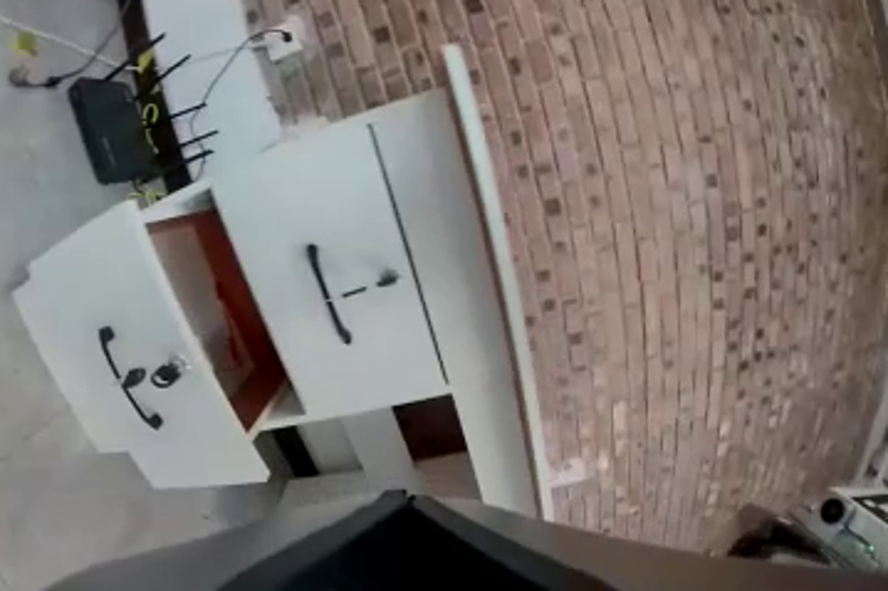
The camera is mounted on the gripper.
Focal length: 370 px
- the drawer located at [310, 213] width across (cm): 17.2
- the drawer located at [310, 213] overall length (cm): 30.3
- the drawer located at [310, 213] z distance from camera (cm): 36.2
